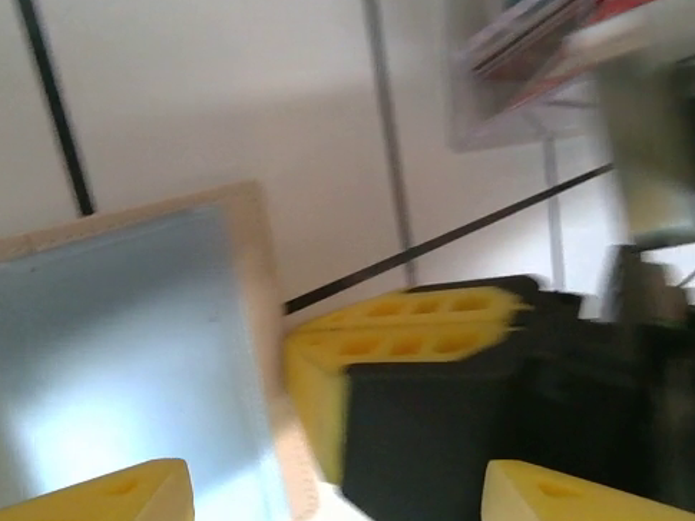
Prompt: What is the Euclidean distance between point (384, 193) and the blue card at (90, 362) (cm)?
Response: 10.4 cm.

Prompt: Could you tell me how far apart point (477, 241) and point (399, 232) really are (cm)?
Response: 4.6 cm.

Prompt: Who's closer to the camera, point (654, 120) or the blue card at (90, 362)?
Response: Point (654, 120).

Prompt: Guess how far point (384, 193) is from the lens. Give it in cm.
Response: 18.6 cm.

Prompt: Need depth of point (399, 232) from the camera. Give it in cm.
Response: 19.1 cm.

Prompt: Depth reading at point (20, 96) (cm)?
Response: 11.3 cm.

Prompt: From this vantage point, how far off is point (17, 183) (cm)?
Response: 11.3 cm.

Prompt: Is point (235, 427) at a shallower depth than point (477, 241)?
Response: Yes.

